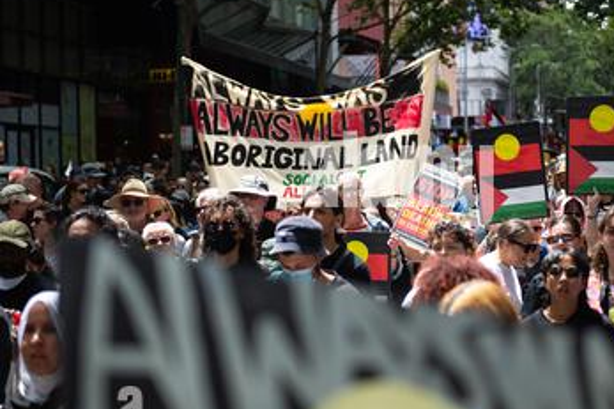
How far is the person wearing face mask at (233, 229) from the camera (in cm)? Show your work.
Opposite edges: (229, 197), (229, 268)
Actual size ≈ 33.3 cm
Size in pixels = 268 − 197 = 71 px
Focal length ≈ 1350 px
Depth = focal length × actual size ÷ size in pixels = 1350 × 33.3 ÷ 71 = 633.2 cm
